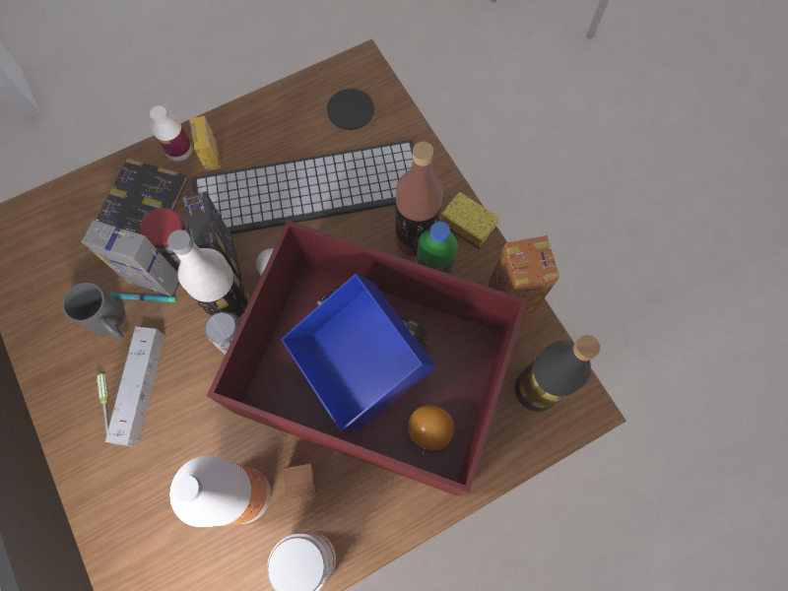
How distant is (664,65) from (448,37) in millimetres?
776

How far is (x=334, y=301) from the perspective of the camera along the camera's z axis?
3.286ft

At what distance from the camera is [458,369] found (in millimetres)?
1094

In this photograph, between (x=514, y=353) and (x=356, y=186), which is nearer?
(x=514, y=353)

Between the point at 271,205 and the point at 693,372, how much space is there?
1381 millimetres

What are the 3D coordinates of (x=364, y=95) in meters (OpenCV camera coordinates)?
(-0.059, -0.409, 1.279)

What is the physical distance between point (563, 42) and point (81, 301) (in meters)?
1.893

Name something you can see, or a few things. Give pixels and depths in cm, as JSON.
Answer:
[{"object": "bottle", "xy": [437, 248], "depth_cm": 99.6}, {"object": "sponge", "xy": [469, 220], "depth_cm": 114.8}]

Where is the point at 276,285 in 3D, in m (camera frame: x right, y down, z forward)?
(-0.194, -0.017, 1.035)

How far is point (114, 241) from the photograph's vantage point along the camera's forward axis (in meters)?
0.971

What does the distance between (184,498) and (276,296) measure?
0.406 meters

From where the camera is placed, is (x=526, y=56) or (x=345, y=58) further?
(x=526, y=56)

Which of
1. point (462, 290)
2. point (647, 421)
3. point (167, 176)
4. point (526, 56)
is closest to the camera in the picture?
point (462, 290)

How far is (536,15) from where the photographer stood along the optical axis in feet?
7.568

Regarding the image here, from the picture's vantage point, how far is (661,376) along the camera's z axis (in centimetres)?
186.8

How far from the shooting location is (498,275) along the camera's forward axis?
1059mm

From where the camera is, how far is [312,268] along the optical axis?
1155 millimetres

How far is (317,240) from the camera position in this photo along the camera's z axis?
1018mm
